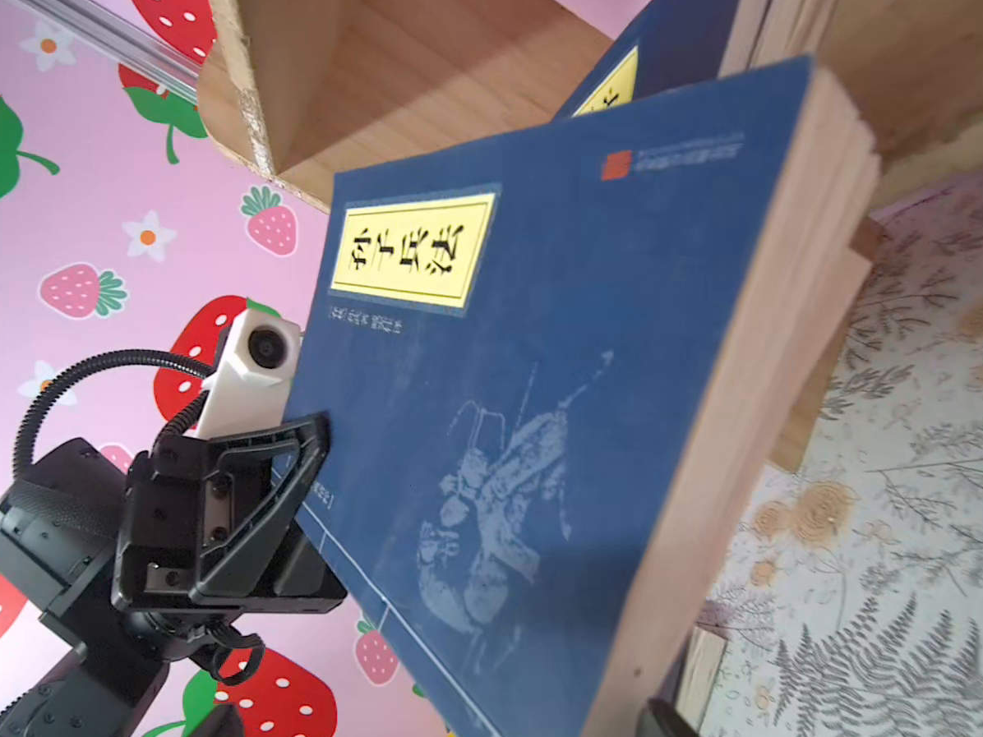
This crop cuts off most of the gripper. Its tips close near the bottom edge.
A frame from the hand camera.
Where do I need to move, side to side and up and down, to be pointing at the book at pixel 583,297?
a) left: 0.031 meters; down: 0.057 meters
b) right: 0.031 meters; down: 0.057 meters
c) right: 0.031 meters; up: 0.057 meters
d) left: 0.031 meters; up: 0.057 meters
c) right: 0.031 meters; up: 0.057 meters
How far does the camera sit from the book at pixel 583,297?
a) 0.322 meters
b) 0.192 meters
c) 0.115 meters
c) 0.115 meters
